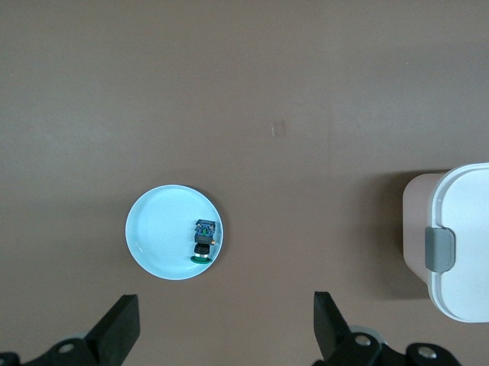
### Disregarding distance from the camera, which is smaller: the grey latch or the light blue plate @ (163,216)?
grey latch

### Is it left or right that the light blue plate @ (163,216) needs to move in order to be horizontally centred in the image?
right

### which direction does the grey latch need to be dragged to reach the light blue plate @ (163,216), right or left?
left

